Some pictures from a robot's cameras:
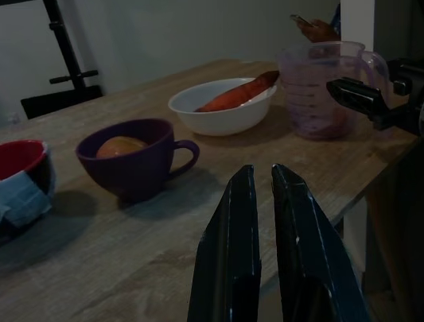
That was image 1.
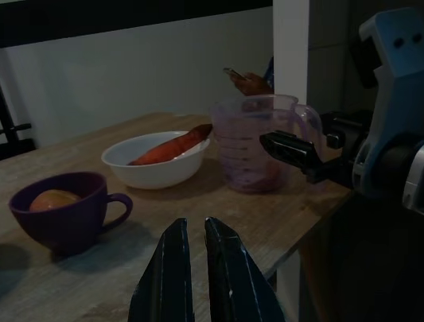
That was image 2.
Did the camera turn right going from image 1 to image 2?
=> Yes.
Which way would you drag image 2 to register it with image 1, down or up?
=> Up.
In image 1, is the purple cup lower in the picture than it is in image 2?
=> No.
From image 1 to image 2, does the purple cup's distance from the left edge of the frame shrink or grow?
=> Shrink.
